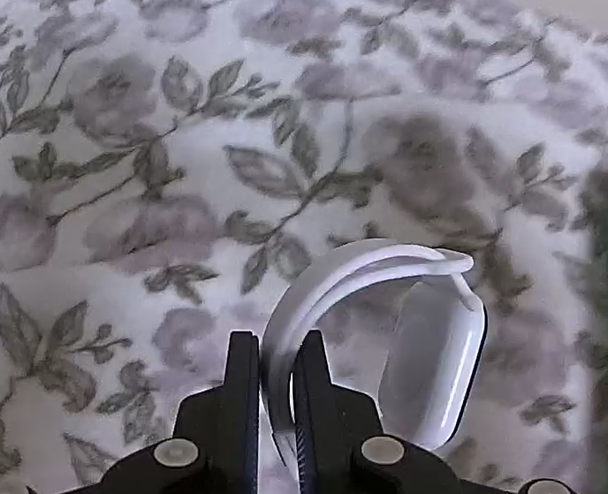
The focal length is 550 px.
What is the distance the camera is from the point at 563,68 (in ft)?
1.219

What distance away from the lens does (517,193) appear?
323 millimetres

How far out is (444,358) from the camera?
141 millimetres

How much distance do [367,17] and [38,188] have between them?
0.265m

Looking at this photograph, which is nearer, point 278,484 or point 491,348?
point 278,484

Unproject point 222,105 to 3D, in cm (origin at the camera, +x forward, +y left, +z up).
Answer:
(34.1, 5.3, 9.1)

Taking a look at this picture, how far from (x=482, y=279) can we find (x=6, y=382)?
27.2cm

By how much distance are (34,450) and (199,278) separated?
13.2 cm

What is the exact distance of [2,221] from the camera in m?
0.300

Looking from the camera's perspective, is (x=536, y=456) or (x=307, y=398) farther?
(x=536, y=456)

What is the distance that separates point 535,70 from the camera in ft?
1.210

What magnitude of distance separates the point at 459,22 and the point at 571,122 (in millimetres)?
116

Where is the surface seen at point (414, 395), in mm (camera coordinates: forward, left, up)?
(150, -32, -43)

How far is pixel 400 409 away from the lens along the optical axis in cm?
15.5

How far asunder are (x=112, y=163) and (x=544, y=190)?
274 mm

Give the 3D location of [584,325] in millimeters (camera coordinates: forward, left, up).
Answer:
(288, -165, -48)

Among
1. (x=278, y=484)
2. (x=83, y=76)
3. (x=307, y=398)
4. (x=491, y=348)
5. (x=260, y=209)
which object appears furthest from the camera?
(x=83, y=76)

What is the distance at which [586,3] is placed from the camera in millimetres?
368

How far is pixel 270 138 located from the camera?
0.331m

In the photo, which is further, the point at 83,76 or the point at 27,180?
the point at 83,76

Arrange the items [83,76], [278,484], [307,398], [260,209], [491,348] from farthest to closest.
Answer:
[83,76]
[260,209]
[491,348]
[278,484]
[307,398]

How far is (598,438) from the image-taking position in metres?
0.261

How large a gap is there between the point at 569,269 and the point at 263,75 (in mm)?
234
